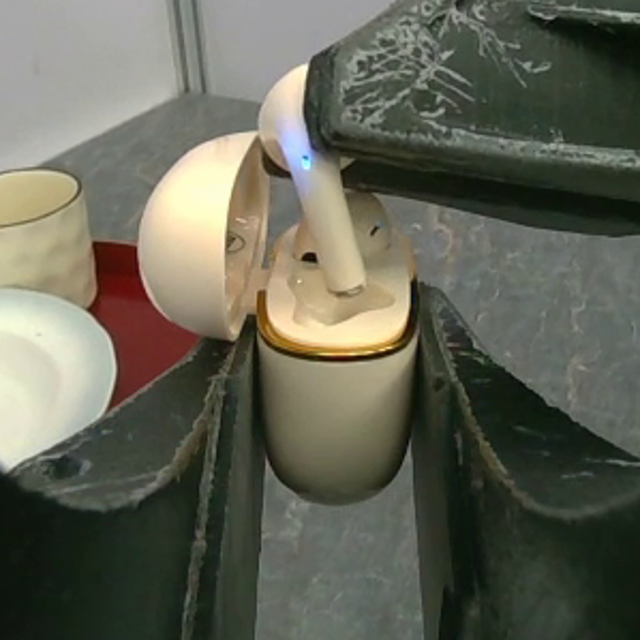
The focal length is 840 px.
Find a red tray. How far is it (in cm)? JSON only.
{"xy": [150, 345], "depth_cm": 54.3}
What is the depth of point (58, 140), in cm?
87.7
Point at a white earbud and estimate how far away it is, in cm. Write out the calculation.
Location: (315, 170)
Edges: (277, 83), (347, 294)
Span in the image = √((347 - 277)² + (294 - 83)²) = 222 px
Actual span ≈ 3.1 cm
Depth = focal length × actual span / span in the image = 840 × 3.1 / 222 = 11.7 cm
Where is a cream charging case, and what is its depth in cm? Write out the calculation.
Location: (334, 356)
Edges: (193, 151), (405, 446)
Span in the image = √((405 - 193)² + (446 - 151)²) = 363 px
Actual span ≈ 5.0 cm
Depth = focal length × actual span / span in the image = 840 × 5.0 / 363 = 11.6 cm
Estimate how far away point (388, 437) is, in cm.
11.3
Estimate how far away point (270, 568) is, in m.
0.39
